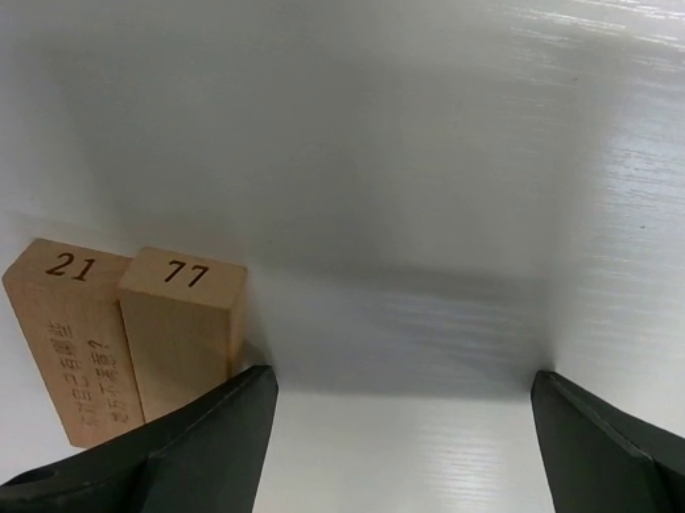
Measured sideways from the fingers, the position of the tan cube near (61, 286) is 7.2 centimetres left.
